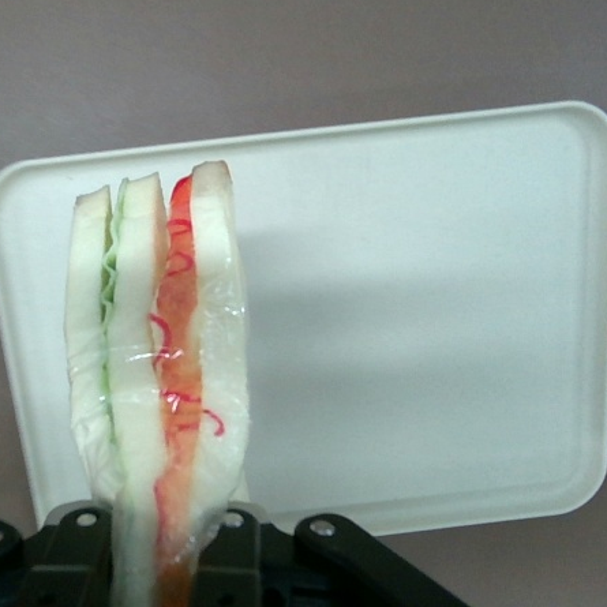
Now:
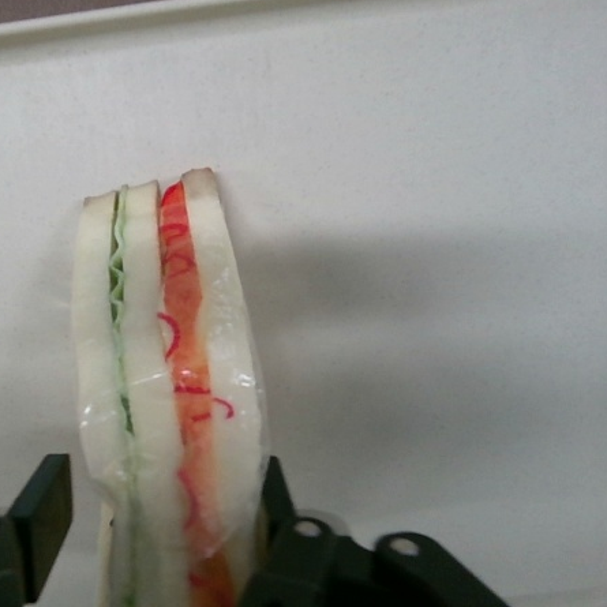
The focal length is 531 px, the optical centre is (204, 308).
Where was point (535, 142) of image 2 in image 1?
[517, 206]
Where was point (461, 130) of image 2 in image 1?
[476, 198]
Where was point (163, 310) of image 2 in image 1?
moved
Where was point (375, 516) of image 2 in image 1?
[421, 432]
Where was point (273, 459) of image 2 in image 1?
on the gripper
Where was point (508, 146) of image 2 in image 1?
[502, 208]
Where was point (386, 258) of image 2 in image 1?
[431, 271]
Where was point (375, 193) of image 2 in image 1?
[426, 233]
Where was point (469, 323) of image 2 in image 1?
[480, 311]
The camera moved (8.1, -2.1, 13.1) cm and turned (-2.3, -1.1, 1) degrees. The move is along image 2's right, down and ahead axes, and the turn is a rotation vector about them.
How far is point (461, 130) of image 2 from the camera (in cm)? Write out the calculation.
Match in image 1: (476, 198)
Lens distortion: small
Without the rotation = (476, 198) rotated by (2.3, 1.1, -1) degrees = (489, 169)
Parallax in y = 169 − 130 = 39 px
Pixels from centre = 169 − 308 = -139 px
Depth = (focal length × move down − pixels from centre × move ahead) / parallax = (531 × (-2.1) − (-139) × 13.1) / 39 = (-1115.1 − (-1820.9)) / 39 = 705.8 / 39 = 18.1 cm
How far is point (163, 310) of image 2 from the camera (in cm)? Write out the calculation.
Match in image 1: it moved, so can't triangulate
Depth by eye ≈ 14.4 cm
